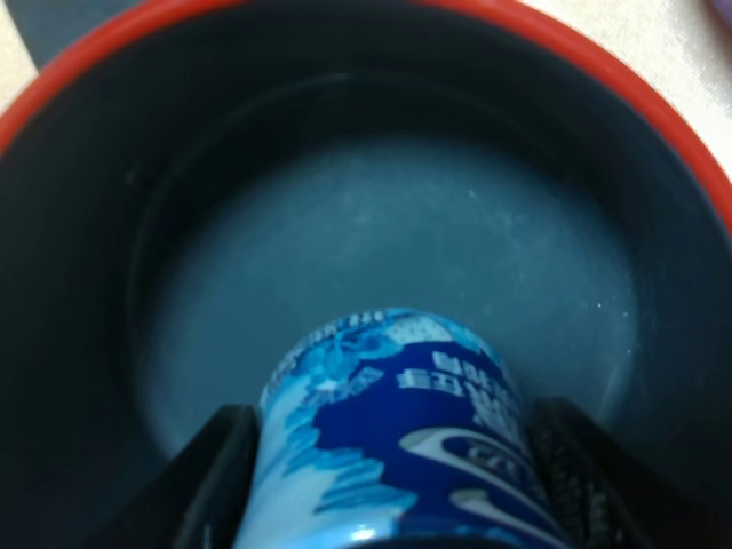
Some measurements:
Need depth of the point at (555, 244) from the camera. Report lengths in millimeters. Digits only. 169
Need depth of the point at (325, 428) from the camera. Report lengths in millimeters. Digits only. 89
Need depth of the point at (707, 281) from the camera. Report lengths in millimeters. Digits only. 119
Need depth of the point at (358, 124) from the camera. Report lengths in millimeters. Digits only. 167
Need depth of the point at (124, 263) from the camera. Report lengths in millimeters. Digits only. 171
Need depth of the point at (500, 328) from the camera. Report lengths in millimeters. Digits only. 176
